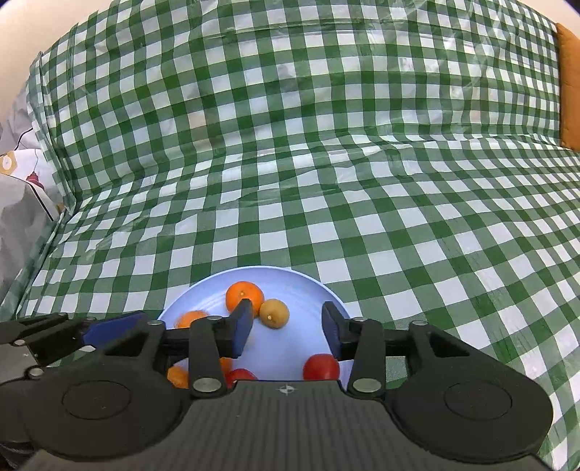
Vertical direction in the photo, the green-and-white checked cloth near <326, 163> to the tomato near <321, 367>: down.
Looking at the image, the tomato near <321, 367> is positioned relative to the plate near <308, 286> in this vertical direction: down.
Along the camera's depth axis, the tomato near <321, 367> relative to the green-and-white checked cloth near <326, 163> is closer.
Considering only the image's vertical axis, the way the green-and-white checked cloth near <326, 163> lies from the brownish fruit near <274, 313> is up.
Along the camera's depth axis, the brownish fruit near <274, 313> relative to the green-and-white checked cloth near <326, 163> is closer.
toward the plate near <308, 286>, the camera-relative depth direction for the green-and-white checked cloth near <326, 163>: closer
